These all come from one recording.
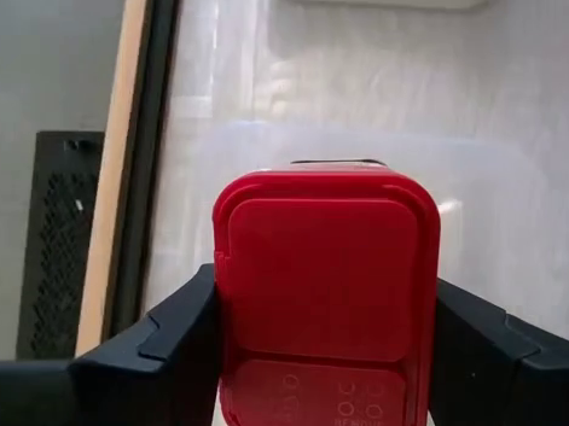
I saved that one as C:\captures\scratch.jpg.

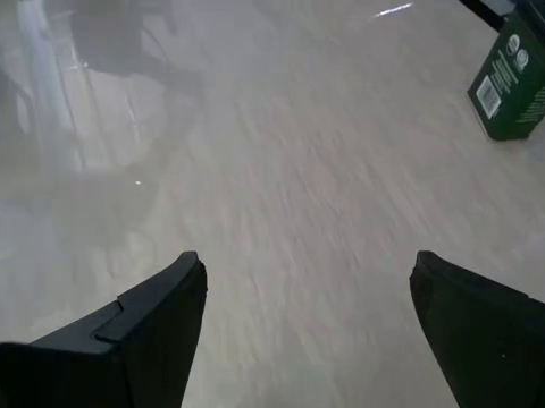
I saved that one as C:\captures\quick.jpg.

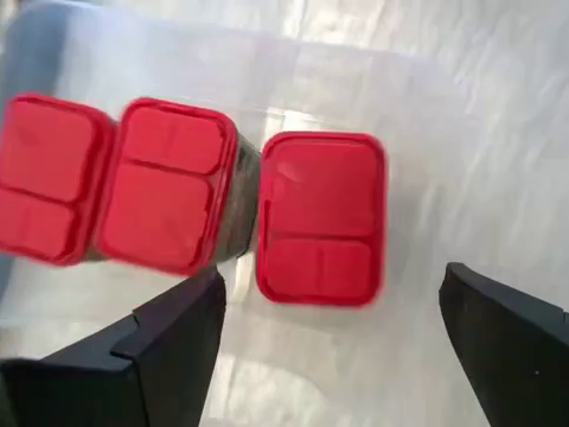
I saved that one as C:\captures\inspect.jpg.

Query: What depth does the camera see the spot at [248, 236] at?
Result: 21.7 cm.
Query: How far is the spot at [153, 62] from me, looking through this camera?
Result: 23.3 cm.
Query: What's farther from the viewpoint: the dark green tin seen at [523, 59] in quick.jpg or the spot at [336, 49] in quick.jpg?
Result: The spot at [336, 49] in quick.jpg.
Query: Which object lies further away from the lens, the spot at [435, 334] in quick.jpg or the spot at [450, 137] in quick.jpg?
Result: The spot at [450, 137] in quick.jpg.
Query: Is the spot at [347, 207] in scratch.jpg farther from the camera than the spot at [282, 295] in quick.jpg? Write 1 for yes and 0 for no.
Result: 0
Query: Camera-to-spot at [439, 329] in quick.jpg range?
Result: 8.9 cm.
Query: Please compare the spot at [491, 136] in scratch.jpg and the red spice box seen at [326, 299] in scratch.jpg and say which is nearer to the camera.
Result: The red spice box seen at [326, 299] in scratch.jpg.
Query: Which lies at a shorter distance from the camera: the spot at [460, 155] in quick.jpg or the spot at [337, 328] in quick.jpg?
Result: The spot at [337, 328] in quick.jpg.
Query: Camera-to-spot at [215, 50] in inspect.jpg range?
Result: 22.9 cm.
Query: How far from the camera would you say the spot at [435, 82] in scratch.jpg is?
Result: 29.3 cm.
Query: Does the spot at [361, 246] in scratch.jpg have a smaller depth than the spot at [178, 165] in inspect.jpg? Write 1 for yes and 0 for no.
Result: 1
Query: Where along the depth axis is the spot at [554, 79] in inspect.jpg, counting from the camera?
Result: 20.7 cm.
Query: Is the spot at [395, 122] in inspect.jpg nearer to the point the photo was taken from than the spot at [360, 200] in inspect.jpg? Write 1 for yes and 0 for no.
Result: 0
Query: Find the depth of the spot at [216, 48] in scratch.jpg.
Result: 29.6 cm.
